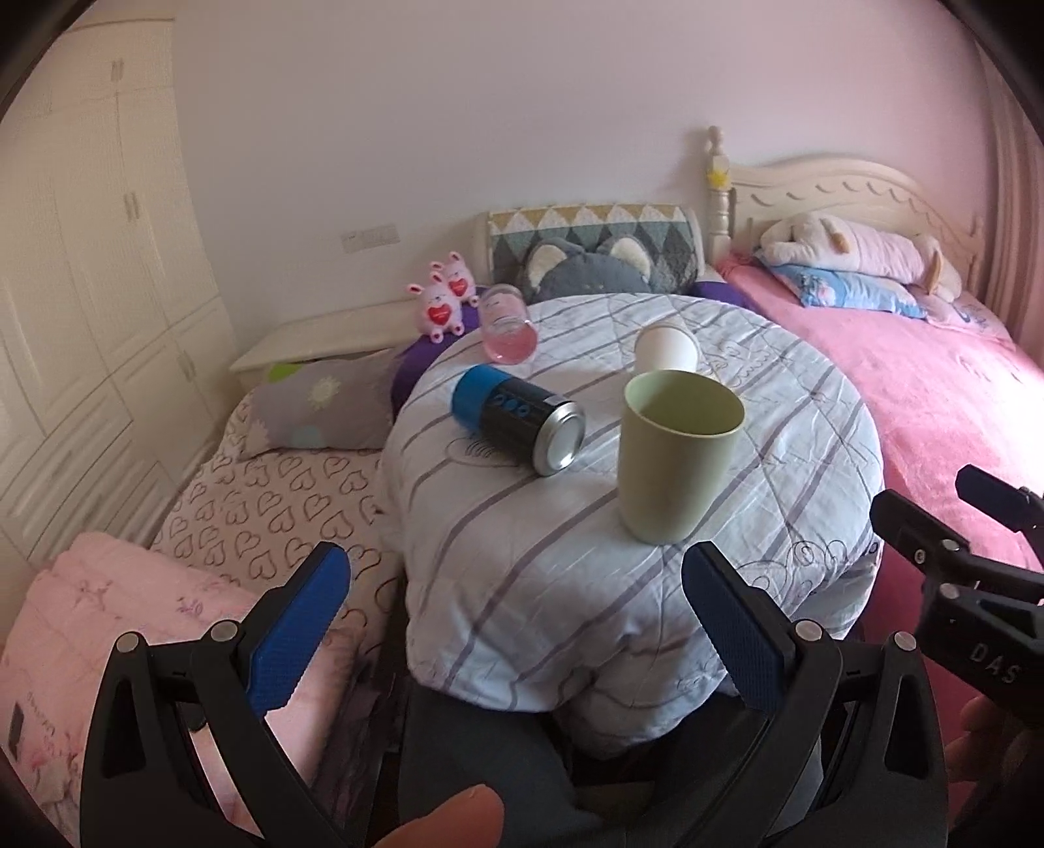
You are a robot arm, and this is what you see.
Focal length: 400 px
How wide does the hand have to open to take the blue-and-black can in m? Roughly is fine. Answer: 0.06
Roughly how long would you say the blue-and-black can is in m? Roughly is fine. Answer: 0.12
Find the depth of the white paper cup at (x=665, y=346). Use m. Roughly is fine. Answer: 0.37
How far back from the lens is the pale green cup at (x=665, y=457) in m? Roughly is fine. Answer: 0.21
